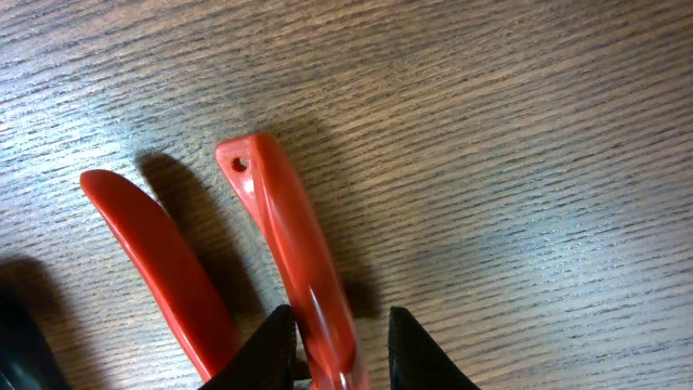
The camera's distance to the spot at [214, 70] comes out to 85 mm.
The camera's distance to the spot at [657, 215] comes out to 97 mm.
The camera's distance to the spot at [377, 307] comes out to 105 mm.
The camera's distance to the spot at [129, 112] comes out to 88 mm.
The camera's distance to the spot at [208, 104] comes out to 88 mm.
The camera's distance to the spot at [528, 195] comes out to 95 mm.
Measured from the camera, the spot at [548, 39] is 83 mm away.
